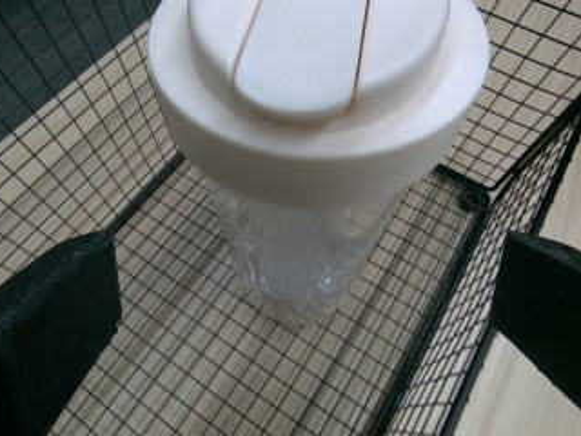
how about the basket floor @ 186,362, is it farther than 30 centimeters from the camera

no

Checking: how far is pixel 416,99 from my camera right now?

8.5 centimeters

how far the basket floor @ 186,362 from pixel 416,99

20.4 centimeters

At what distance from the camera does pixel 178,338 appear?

23.7 centimeters

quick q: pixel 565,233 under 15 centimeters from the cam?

no

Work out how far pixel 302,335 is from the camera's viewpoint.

24.0 centimeters

